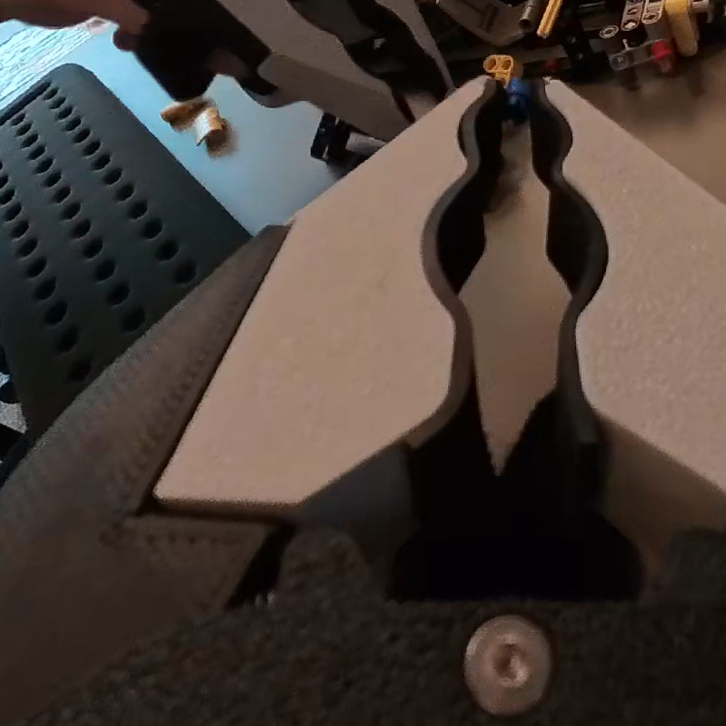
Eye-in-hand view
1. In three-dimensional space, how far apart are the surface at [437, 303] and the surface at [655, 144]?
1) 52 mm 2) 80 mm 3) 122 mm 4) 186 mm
4
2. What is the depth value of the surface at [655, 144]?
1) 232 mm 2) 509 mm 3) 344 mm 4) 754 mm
1
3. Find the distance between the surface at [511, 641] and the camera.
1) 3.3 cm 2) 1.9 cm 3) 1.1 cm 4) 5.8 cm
4
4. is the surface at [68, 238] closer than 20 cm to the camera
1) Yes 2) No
2
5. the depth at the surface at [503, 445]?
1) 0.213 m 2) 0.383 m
1
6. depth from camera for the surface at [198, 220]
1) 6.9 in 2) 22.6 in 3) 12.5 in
3
